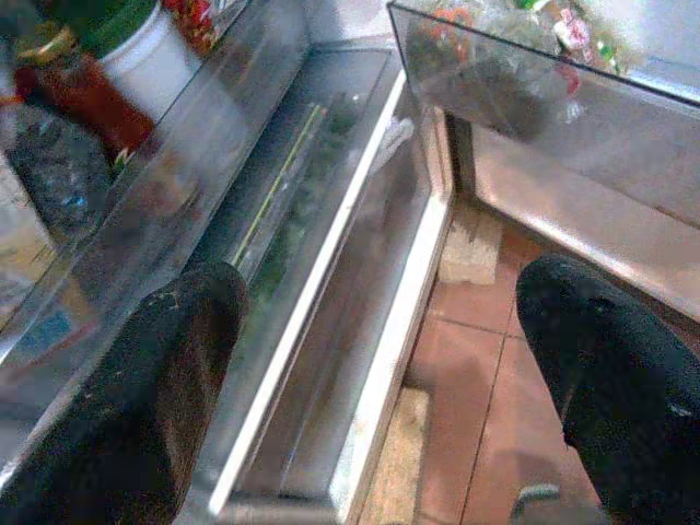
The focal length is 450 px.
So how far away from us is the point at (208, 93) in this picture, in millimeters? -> I'd say 411 millimeters.
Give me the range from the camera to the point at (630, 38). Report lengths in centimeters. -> The point at (630, 38) sits about 33.6 centimeters away.
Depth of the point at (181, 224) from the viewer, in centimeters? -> Roughly 40.9 centimeters from the viewpoint.
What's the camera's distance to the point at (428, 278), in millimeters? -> Maybe 699 millimeters.
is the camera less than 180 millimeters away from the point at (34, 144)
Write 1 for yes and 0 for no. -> 0
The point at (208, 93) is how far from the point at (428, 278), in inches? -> Best guess: 16.7 inches.
